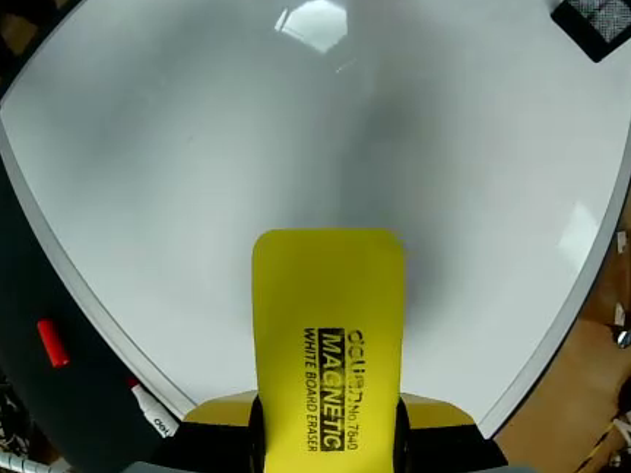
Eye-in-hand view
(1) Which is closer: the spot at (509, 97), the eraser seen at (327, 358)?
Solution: the eraser seen at (327, 358)
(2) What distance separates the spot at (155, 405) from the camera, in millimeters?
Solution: 156 mm
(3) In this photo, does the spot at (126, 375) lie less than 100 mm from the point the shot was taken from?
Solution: no
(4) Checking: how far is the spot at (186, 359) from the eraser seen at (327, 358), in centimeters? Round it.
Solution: 12 cm
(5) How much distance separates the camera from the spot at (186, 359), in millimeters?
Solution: 161 mm
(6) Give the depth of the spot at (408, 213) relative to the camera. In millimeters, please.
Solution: 167 mm
